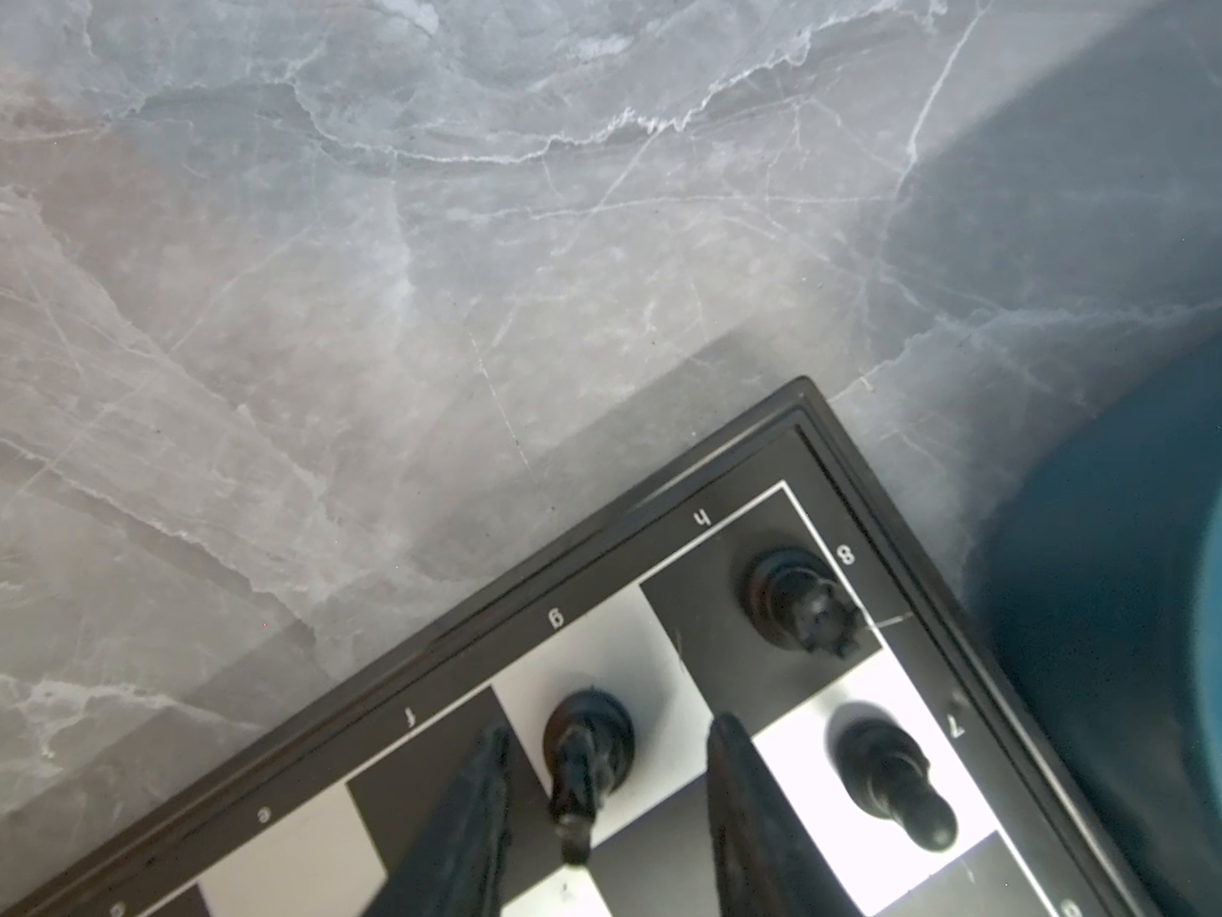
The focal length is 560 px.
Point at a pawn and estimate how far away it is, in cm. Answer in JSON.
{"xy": [892, 775], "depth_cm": 9.6}
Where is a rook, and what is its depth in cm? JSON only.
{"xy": [802, 600], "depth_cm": 8.6}
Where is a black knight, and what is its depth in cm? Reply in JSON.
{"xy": [584, 740], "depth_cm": 10.3}
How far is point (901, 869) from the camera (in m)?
0.105
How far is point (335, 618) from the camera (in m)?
0.140
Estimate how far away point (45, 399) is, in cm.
15.3
